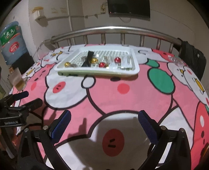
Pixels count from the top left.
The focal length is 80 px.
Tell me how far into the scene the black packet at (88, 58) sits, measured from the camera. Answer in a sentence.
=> The black packet at (88, 58) lies at roughly 30.4 centimeters from the camera.
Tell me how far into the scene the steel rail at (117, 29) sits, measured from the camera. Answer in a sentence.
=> The steel rail at (117, 29) lies at roughly 42.6 centimeters from the camera.
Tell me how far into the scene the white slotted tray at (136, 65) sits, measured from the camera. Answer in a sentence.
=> The white slotted tray at (136, 65) lies at roughly 23.9 centimeters from the camera.
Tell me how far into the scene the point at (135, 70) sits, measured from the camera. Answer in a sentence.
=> The point at (135, 70) lies at roughly 22.1 centimeters from the camera.
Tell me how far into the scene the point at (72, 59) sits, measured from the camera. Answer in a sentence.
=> The point at (72, 59) lies at roughly 36.5 centimeters from the camera.
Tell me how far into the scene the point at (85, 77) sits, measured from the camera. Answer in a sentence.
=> The point at (85, 77) lies at roughly 26.8 centimeters from the camera.
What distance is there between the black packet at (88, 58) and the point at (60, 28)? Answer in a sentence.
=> A straight line from the black packet at (88, 58) to the point at (60, 28) would be 81.1 centimeters long.
